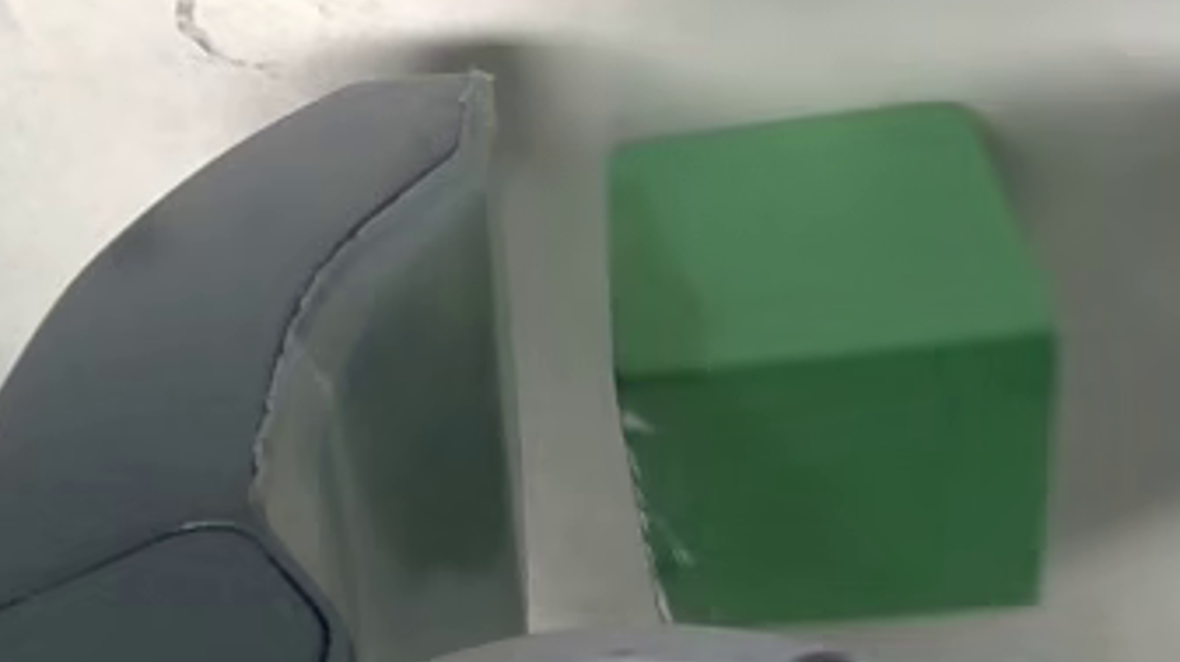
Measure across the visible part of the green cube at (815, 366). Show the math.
Physical size ≈ 3.8 cm
Edge pixels: (618, 382), (1054, 348)
Size in pixels = √((1054 - 618)² + (382 - 348)²) = 437 px
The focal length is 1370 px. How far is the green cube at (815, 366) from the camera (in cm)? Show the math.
Distance from the camera = focal length × physical size / size in pixels = 1370 × 3.8 / 437 = 11.9 cm
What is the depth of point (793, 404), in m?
0.124
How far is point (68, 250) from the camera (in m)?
0.172
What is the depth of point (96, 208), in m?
0.167
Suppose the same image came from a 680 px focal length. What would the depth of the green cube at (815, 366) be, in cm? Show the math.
Distance from the camera = focal length × physical size / size in pixels = 680 × 3.8 / 437 = 5.9 cm
